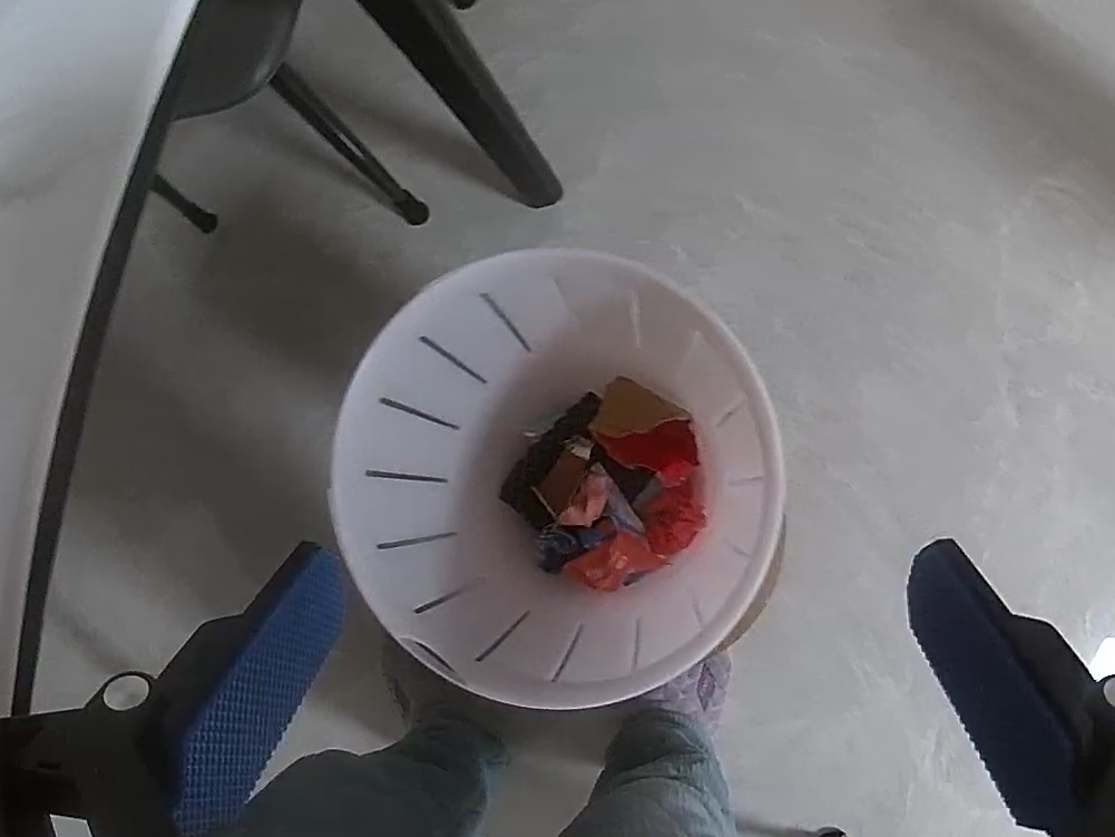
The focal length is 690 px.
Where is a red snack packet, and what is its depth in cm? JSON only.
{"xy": [604, 570], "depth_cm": 52.3}
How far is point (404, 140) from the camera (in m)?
1.007
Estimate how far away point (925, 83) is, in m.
0.931
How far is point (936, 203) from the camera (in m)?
0.891
